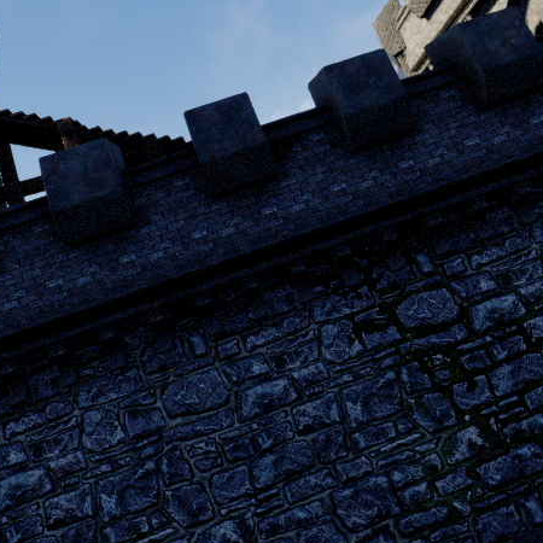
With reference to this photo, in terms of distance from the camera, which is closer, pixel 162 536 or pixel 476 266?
pixel 162 536

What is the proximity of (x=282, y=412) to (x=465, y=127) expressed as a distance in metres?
7.00

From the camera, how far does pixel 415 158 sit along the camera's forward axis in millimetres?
8169

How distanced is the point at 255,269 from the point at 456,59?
637 cm

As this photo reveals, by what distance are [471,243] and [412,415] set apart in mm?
3788

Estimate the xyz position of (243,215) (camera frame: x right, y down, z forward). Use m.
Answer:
(-0.59, -1.15, 7.82)

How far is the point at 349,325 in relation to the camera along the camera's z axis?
314 inches

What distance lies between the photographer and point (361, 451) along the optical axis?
754cm

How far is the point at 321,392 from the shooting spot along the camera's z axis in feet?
25.3

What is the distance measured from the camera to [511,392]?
7846 mm

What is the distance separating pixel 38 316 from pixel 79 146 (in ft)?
11.2

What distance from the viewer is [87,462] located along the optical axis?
7308mm

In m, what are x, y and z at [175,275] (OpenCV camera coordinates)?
(-1.89, 0.07, 7.48)

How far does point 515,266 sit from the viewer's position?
8.33m

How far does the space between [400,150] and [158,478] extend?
814 centimetres

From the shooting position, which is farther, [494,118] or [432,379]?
[494,118]

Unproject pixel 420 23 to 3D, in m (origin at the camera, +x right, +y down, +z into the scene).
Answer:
(5.54, -9.29, 14.66)

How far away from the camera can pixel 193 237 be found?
770 centimetres

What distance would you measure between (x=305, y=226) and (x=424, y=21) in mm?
11758

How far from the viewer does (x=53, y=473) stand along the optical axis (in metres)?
7.25

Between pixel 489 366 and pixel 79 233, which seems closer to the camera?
pixel 79 233
